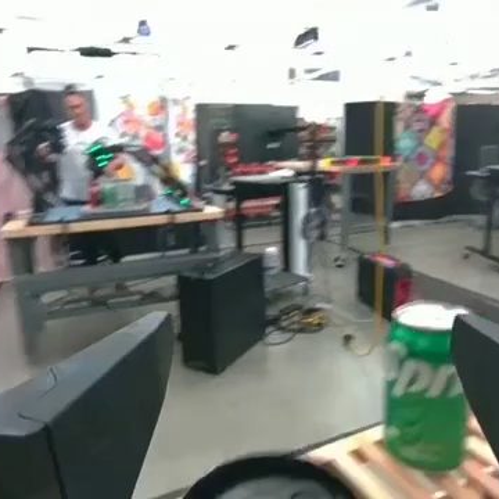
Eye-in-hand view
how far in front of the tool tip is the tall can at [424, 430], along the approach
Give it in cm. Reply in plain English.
The fingertips would come level with the tall can at [424, 430] after a forward move of 17.0 centimeters.
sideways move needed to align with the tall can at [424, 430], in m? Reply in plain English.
The left/right gap between the gripper fingers and the tall can at [424, 430] measures 0.102 meters right.
